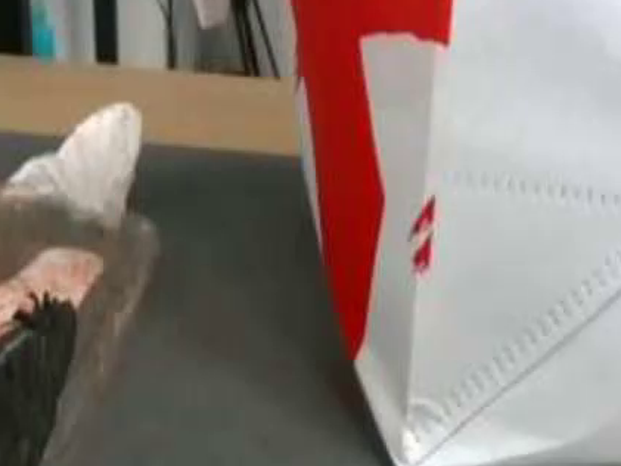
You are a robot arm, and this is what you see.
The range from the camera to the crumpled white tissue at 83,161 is 504 millimeters.
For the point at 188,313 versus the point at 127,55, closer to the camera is the point at 188,313.
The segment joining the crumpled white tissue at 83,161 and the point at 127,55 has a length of 1449 millimeters.
